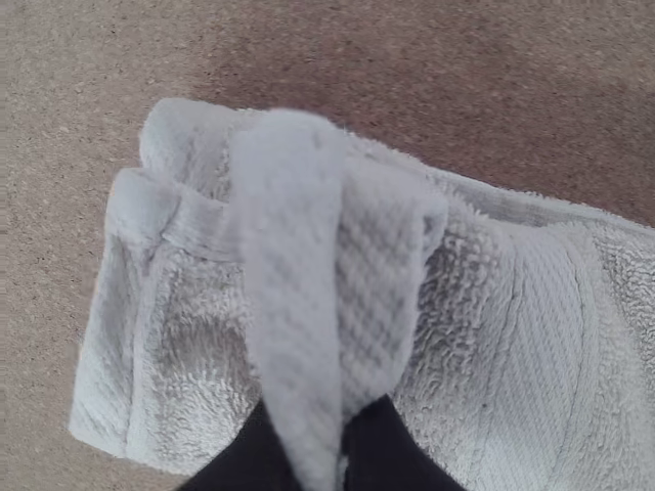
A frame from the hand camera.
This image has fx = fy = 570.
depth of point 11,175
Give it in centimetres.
14.2 cm from the camera.

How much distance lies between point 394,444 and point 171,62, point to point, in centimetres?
Around 11.9 cm.

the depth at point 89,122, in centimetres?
Its depth is about 14.1 cm.

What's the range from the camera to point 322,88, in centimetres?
It's 14.1 cm away.

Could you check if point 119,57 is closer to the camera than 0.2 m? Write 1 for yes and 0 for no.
1

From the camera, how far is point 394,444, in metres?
It's about 0.064 m away.

